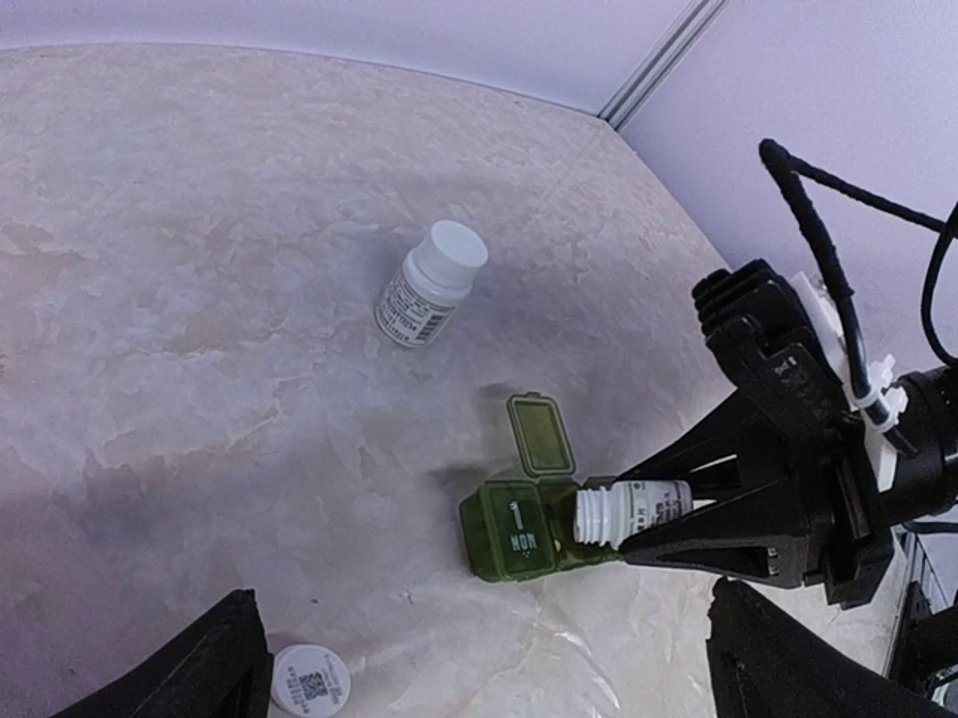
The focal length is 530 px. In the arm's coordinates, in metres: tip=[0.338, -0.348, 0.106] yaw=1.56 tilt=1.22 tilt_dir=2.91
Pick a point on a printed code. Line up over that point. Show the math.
Printed code: at (315, 687)
Where the gripper would land: (346, 666)
Gap right in the picture ≈ -0.013 m
Gap up in the picture ≈ -0.010 m
Picture right, in the arm's axes = (cos(yaw), sin(yaw)) = (cos(1.56), sin(1.56)) = (0.011, 1.000)
Picture up, in the arm's axes = (-sin(yaw), cos(yaw)) = (-1.000, 0.011)
Move = gap right * picture right + gap up * picture up = -0.013 * (0.011, 1.000) + (-0.010) * (-1.000, 0.011) = (0.010, -0.013) m
New position = tip + move = (0.338, -0.348) + (0.010, -0.013) = (0.348, -0.361) m
Length of the move = sqrt(0.010^2 + (-0.013)^2) = 0.016 m
Already lined up (within 0.02 m)? 0.016 < 0.02, so yes
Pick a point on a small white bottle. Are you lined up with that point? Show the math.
Small white bottle: at (437, 272)
Where the gripper would land: (346, 666)
Gap right in the picture ≈ 0.005 m
Gap up in the picture ≈ 0.150 m
Picture right, in the arm's axes = (cos(yaw), sin(yaw)) = (cos(1.56), sin(1.56)) = (0.011, 1.000)
Picture up, in the arm's axes = (-sin(yaw), cos(yaw)) = (-1.000, 0.011)
Move = gap right * picture right + gap up * picture up = 0.005 * (0.011, 1.000) + 0.150 * (-1.000, 0.011) = (-0.150, 0.007) m
New position = tip + move = (0.338, -0.348) + (-0.150, 0.007) = (0.188, -0.341) m
Length of the move = sqrt((-0.150)^2 + 0.007^2) = 0.150 m
Lined up (within 0.02 m)? 0.150 >= 0.02, so no
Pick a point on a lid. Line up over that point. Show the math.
Lid: at (536, 427)
Where the gripper would land: (346, 666)
Gap right in the picture ≈ 0.071 m
Gap up in the picture ≈ 0.110 m
Picture right, in the arm's axes = (cos(yaw), sin(yaw)) = (cos(1.56), sin(1.56)) = (0.011, 1.000)
Picture up, in the arm's axes = (-sin(yaw), cos(yaw)) = (-1.000, 0.011)
Move = gap right * picture right + gap up * picture up = 0.071 * (0.011, 1.000) + 0.110 * (-1.000, 0.011) = (-0.109, 0.072) m
New position = tip + move = (0.338, -0.348) + (-0.109, 0.072) = (0.229, -0.276) m
Length of the move = sqrt((-0.109)^2 + 0.072^2) = 0.131 m
Already lined up (within 0.02 m)? 0.131 >= 0.02, so no
